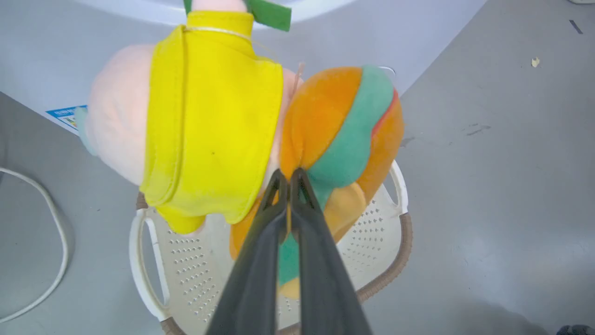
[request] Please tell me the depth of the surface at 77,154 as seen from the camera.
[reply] It's 0.437 metres away.
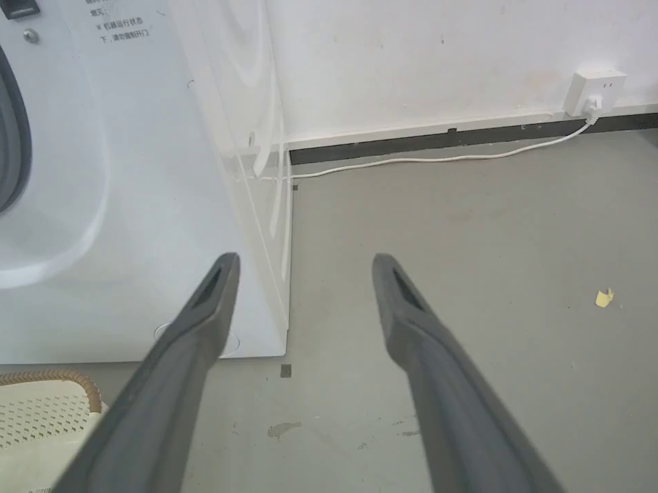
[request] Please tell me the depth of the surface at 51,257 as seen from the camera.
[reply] It's 0.344 metres away.
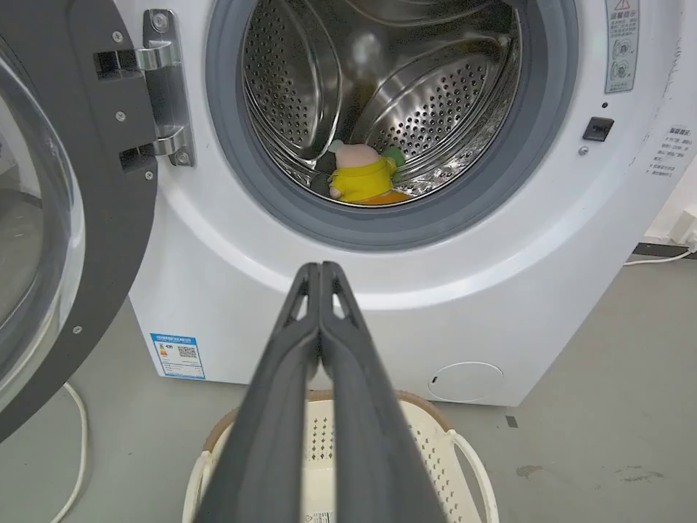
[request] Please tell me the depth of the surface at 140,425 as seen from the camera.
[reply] It's 0.550 metres away.
